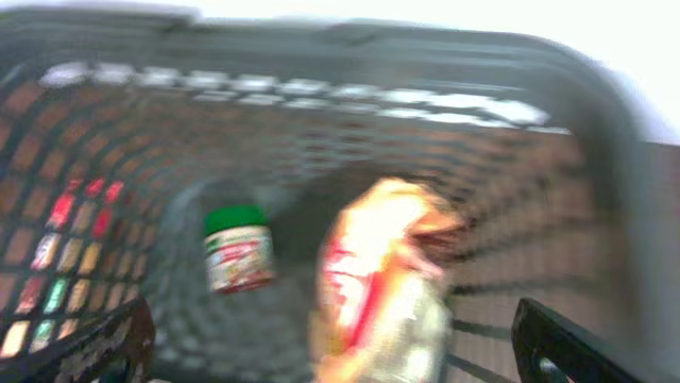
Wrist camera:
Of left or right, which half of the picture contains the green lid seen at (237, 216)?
Left
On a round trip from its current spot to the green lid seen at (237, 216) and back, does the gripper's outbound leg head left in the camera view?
Yes
